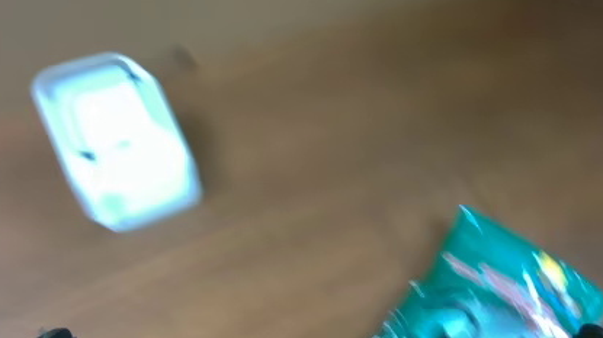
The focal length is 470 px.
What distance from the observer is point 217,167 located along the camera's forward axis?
48.0 cm

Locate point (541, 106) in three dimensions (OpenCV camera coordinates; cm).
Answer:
(29.2, -7.6, 56.0)

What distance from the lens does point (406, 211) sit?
45.3 cm

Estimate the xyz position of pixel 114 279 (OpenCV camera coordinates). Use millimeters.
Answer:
(-156, 92, 398)

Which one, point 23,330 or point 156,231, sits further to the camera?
point 156,231

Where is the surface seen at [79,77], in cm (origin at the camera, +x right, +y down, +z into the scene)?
(-19.4, -8.0, 42.7)

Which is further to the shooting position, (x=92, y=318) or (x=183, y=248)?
(x=183, y=248)

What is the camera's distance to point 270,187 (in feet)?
1.529

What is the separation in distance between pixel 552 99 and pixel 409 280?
0.331 metres

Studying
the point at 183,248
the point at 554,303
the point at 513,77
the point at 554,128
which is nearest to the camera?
the point at 554,303

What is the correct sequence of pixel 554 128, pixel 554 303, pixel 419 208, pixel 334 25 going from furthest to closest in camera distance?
pixel 334 25, pixel 554 128, pixel 419 208, pixel 554 303

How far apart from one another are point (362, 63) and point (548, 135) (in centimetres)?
23.8

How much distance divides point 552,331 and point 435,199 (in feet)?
0.525

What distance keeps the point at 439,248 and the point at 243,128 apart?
9.46 inches

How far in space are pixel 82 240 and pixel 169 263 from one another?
0.082 meters

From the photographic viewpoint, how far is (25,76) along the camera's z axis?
49.5cm

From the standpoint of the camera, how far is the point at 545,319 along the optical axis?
1.176ft

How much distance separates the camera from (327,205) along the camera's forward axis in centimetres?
45.4

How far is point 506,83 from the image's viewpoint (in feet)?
1.921

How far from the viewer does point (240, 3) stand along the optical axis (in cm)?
55.2

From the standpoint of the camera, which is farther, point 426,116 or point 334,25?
point 334,25

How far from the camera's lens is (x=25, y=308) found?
380 mm

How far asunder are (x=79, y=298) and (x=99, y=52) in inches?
10.40
